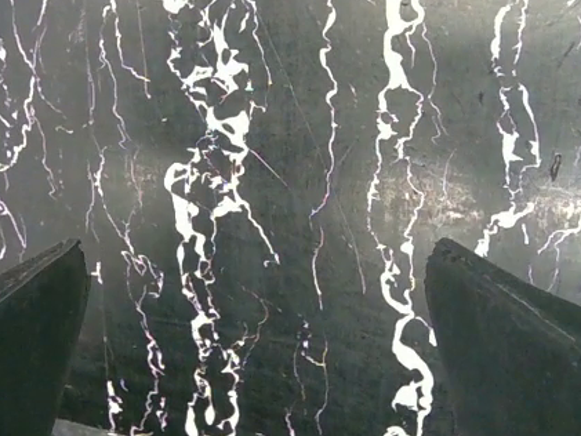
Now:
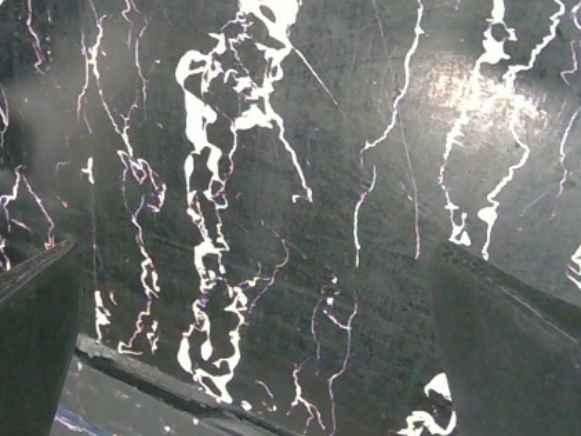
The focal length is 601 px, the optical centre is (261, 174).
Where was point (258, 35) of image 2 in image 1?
[223, 144]
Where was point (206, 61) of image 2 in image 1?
[186, 169]
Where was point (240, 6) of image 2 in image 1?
[208, 126]
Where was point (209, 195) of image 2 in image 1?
[198, 274]
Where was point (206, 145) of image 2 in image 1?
[192, 234]
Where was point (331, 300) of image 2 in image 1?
[306, 342]
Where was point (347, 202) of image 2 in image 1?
[305, 258]
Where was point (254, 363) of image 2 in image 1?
[252, 417]
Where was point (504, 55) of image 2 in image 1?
[393, 132]
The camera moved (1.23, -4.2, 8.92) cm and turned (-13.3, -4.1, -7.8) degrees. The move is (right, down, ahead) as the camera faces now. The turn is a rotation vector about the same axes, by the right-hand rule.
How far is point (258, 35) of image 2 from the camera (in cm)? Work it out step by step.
Match in image 1: (223, 144)
Lens distortion: small
With the camera's turn undone = (223, 144) rotated by (13.3, 4.1, 7.8) degrees = (280, -2)
Disparity in y = -2 - 35 = -37 px
Pixels from centre = -2 - 174 = -176 px
Depth = (focal length * move down - pixels from centre * move ahead) / disparity = (601 * (-4.2) - (-176) * 8.92) / (-37) = (-2524.2 - (-1569.92)) / (-37) = -954.28 / (-37) = 25.8 cm
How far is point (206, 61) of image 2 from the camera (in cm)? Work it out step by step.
Match in image 1: (186, 169)
Lens distortion: small
With the camera's turn undone = (186, 169) rotated by (13.3, 4.1, 7.8) degrees = (239, 20)
Disparity in y = 20 - 61 = -41 px
Pixels from centre = 20 - 174 = -154 px
Depth = (focal length * move down - pixels from centre * move ahead) / disparity = (601 * (-4.2) - (-154) * 8.92) / (-41) = (-2524.2 - (-1373.68)) / (-41) = -1150.52 / (-41) = 28.1 cm
